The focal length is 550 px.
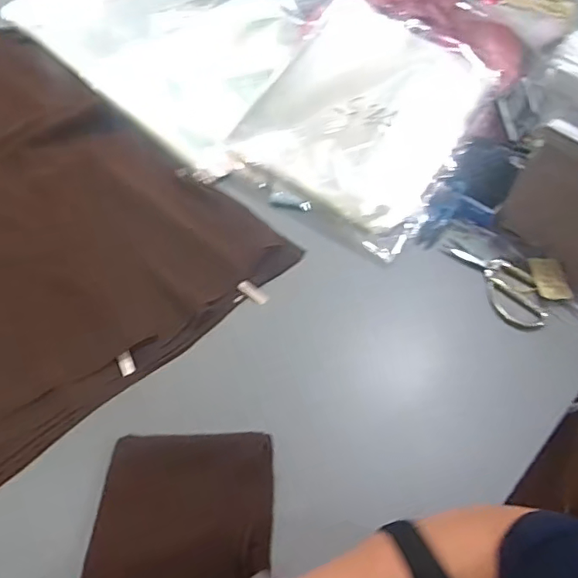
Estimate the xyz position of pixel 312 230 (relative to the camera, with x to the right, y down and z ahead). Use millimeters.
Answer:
(32, -74, 713)

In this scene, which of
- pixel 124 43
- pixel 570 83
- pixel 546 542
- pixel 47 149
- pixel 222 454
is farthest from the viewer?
pixel 124 43

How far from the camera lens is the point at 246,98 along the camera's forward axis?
2.846 feet

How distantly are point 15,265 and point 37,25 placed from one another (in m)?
0.531

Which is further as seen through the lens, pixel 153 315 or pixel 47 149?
pixel 47 149

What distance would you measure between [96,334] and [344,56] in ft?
1.727

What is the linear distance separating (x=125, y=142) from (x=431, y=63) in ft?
1.452

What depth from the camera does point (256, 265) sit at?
677 millimetres

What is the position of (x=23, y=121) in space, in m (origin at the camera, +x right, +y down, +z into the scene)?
(-0.365, -0.232, 0.806)

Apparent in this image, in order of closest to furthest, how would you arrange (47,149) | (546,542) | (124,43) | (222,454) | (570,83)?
1. (546,542)
2. (222,454)
3. (570,83)
4. (47,149)
5. (124,43)

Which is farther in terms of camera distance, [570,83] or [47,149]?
[47,149]

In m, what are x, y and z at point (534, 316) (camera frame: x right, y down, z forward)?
(0.293, 0.032, 0.635)

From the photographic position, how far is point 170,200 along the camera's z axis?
729 mm

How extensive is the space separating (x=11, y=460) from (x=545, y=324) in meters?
0.589

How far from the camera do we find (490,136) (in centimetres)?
74.6

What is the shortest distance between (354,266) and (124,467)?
0.353 m

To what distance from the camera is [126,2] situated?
40.91 inches

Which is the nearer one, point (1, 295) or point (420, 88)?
point (1, 295)

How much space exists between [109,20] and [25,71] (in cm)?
19.4

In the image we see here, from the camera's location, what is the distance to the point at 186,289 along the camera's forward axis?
665 millimetres

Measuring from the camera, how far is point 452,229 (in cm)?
71.7

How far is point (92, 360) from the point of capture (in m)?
0.607

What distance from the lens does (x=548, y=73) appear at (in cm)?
61.6
